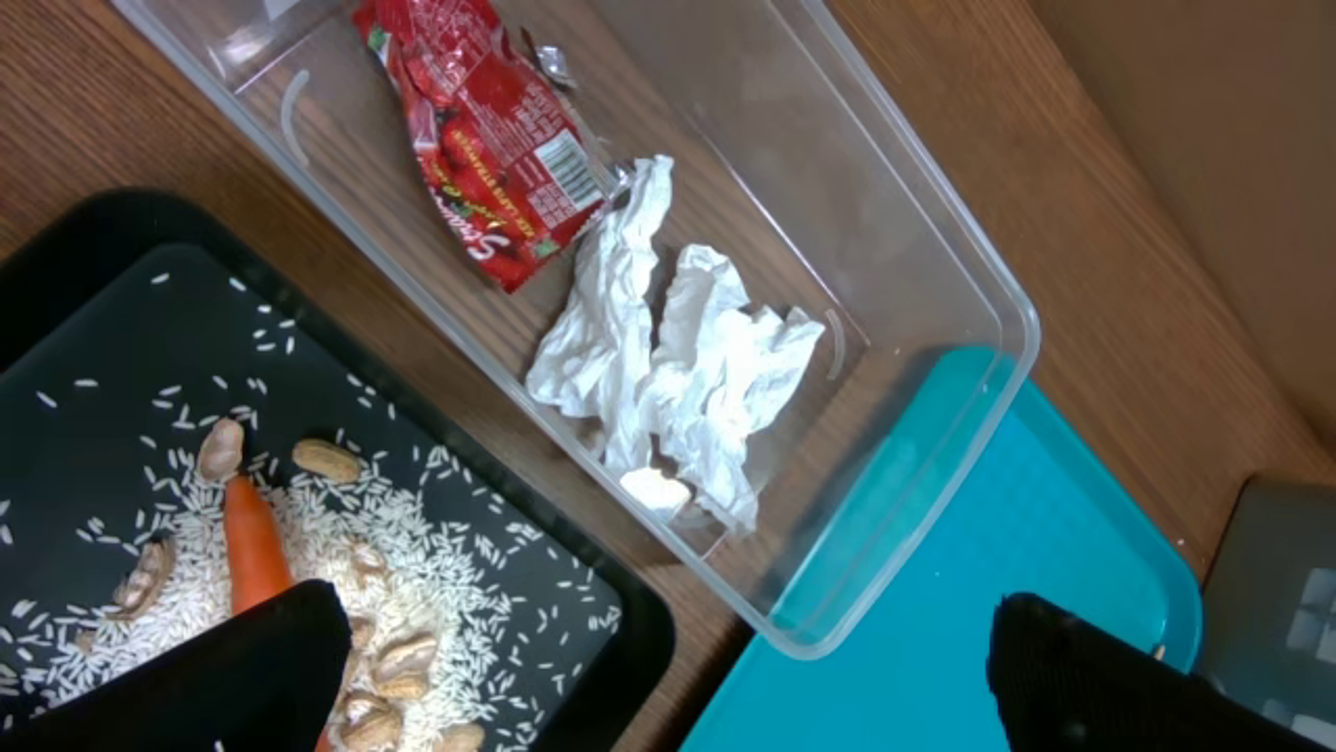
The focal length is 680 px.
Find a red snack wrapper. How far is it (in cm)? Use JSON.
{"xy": [504, 159], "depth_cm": 28.1}
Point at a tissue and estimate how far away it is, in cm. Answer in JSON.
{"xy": [591, 364], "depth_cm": 29.7}
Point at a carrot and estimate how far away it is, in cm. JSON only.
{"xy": [261, 577], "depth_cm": 24.3}
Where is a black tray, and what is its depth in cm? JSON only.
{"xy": [76, 272], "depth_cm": 24.1}
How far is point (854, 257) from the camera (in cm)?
34.3
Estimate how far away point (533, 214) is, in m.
0.276
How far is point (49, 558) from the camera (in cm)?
23.8
